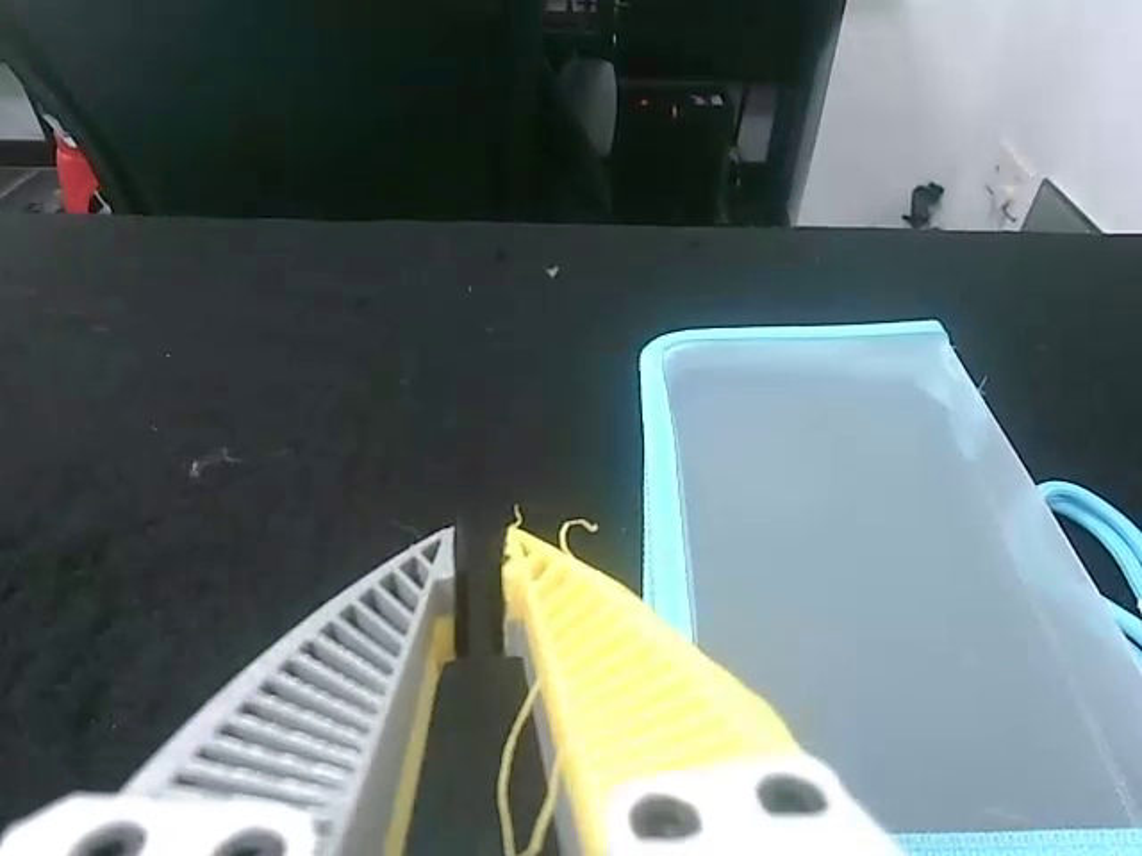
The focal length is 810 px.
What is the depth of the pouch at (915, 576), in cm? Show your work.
Actual size ≈ 14.2 cm
Edges: (643, 581), (1087, 574)
Apparent size = √((1087 - 643)² + (581 - 574)²) = 444 px
Distance from the camera = focal length × actual size / apparent size = 810 × 14.2 / 444 = 25.9 cm
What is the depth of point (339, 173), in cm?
66.9
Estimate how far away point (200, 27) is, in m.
0.587
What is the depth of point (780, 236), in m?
0.436
